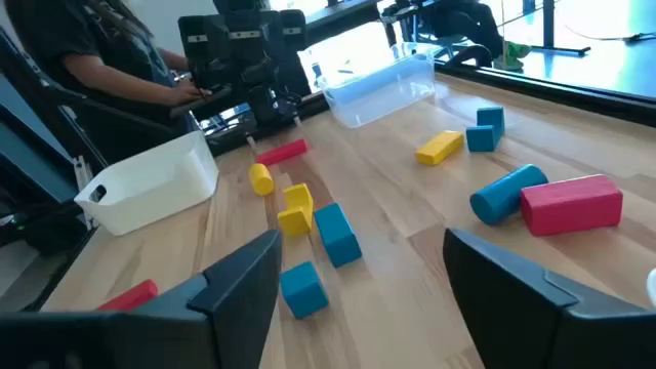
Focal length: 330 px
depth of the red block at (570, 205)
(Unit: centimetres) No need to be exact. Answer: The camera is 25 cm from the red block at (570, 205).
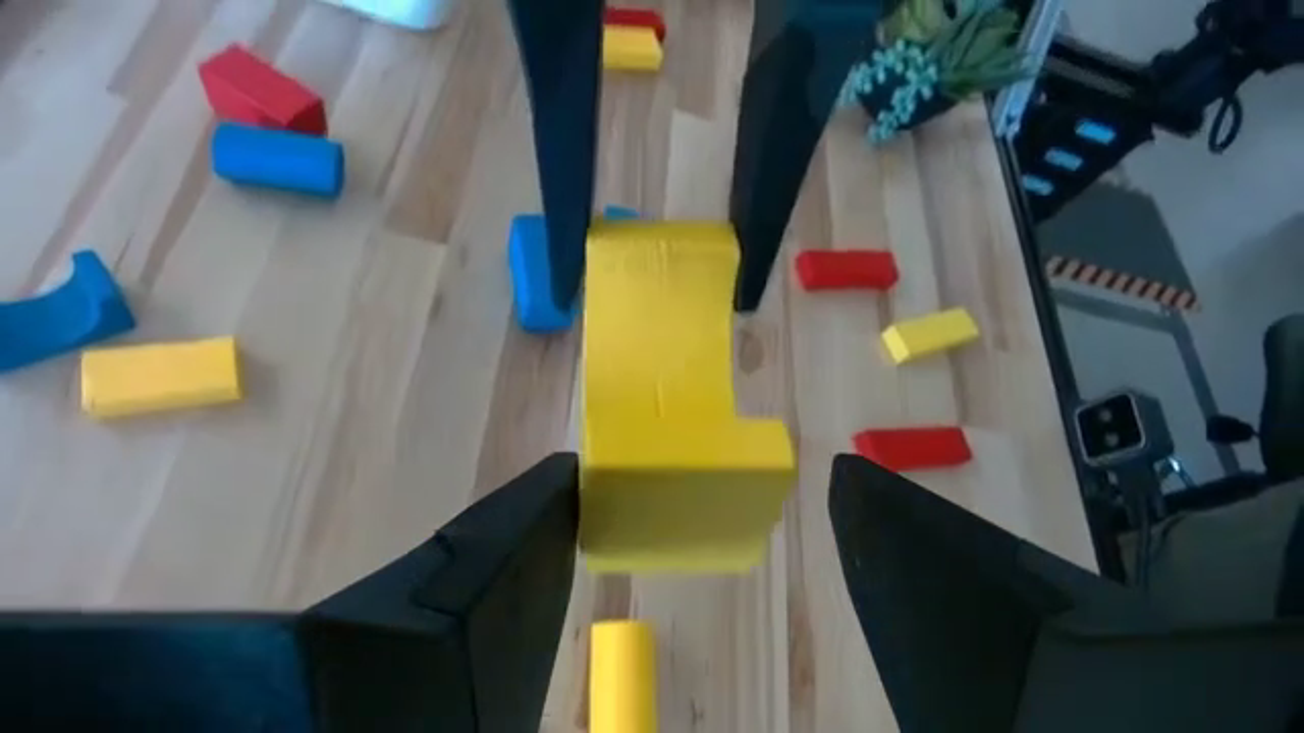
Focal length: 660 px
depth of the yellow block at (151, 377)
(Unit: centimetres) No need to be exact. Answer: The camera is 30 cm from the yellow block at (151, 377).
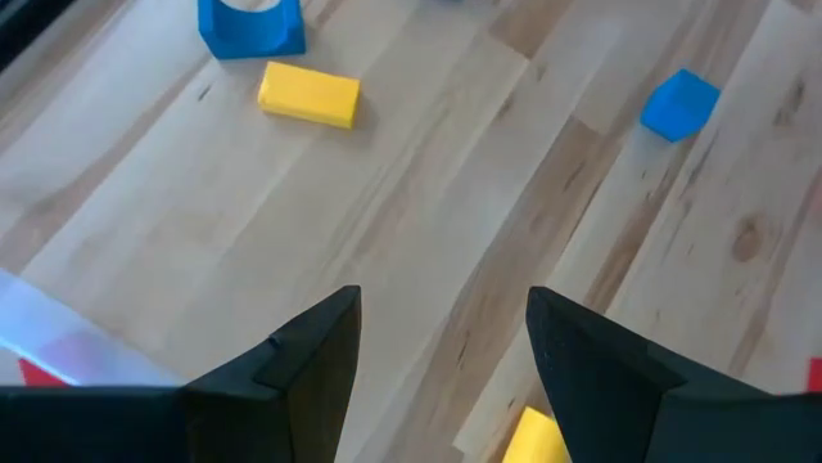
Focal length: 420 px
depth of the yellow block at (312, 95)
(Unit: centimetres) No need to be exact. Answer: The camera is 27 cm from the yellow block at (312, 95).
